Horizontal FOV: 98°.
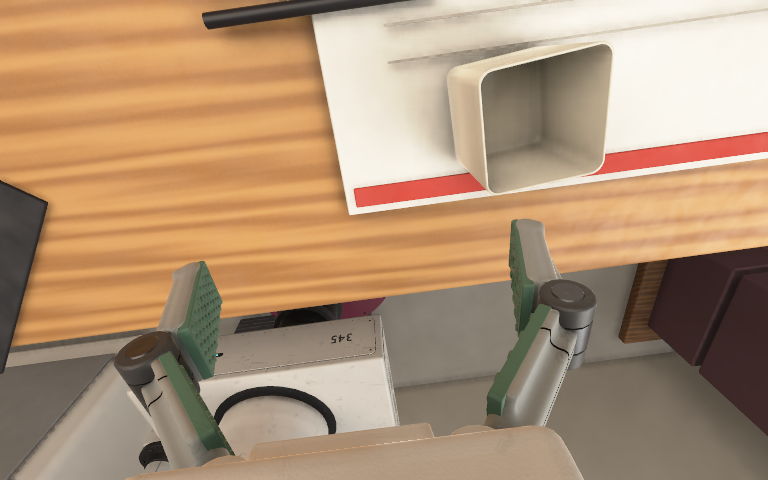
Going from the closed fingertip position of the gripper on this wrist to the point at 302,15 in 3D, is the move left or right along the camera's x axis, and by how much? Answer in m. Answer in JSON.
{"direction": "left", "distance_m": 0.056}

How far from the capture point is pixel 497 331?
1.520 m

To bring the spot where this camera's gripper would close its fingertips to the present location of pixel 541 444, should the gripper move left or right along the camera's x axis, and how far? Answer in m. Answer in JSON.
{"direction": "right", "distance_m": 0.036}

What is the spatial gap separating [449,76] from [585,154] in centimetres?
13.2

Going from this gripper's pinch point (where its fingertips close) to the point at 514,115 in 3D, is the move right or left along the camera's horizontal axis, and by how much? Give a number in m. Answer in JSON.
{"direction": "right", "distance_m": 0.138}

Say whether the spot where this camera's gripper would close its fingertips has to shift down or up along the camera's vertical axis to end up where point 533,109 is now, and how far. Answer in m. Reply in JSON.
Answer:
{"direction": "up", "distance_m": 0.137}

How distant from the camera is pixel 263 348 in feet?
1.731

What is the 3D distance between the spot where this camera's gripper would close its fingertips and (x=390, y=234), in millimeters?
240

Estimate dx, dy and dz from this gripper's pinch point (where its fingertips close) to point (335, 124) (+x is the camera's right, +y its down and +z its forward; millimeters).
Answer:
(-36, -122, 166)

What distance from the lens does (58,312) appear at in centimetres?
42.2

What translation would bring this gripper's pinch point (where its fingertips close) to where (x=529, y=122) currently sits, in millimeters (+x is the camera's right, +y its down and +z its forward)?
(155, -126, 173)

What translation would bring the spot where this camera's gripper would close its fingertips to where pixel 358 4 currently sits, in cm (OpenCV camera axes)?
(-1.0, -20.1, 11.3)

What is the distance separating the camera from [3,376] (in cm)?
125.8

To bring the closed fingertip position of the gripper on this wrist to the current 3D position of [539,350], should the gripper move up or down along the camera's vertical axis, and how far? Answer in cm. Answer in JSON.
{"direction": "down", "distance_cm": 1.8}

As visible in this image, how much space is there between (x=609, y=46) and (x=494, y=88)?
10.9cm

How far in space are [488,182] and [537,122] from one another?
0.105 metres

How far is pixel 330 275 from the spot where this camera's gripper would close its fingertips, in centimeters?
26.9

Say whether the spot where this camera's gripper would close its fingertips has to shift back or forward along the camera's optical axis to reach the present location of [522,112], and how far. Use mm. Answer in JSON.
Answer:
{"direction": "forward", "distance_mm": 168}

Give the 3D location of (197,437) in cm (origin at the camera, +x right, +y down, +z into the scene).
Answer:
(-4.3, 4.5, 7.7)

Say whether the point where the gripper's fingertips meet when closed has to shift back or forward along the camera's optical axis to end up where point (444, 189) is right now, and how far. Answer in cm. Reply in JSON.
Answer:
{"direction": "forward", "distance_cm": 20.0}
